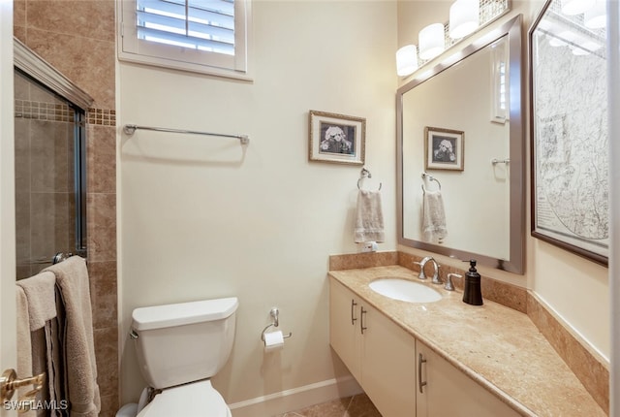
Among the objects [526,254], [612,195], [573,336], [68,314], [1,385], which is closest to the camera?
[612,195]

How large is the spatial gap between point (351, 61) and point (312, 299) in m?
1.64

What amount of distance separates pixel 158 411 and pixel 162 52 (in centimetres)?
175

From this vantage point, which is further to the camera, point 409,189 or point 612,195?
point 409,189

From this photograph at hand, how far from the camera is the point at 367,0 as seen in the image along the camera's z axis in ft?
5.84

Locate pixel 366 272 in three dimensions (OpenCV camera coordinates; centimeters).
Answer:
(38, 43, 170)

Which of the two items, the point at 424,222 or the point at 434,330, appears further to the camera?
the point at 424,222

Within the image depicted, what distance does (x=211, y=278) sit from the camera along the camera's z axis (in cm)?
146

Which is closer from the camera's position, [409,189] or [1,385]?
[1,385]

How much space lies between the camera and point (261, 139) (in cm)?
154

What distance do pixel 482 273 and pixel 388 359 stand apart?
651mm

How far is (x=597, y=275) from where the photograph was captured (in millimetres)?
656

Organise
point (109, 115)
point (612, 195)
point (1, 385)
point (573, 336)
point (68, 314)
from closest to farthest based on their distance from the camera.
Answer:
1. point (612, 195)
2. point (1, 385)
3. point (573, 336)
4. point (68, 314)
5. point (109, 115)

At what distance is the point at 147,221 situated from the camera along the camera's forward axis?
1.35 m

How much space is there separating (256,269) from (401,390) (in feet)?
3.11

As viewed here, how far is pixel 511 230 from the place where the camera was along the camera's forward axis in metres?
1.12

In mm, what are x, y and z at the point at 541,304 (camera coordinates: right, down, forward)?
(865, 357, 943)

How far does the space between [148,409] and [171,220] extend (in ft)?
2.81

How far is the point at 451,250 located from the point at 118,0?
226cm

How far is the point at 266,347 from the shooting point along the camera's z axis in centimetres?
143

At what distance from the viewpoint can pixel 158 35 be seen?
1.38 m

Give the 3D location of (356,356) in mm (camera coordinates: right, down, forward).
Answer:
(251, 806, 1374)

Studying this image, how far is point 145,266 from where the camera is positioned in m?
1.35
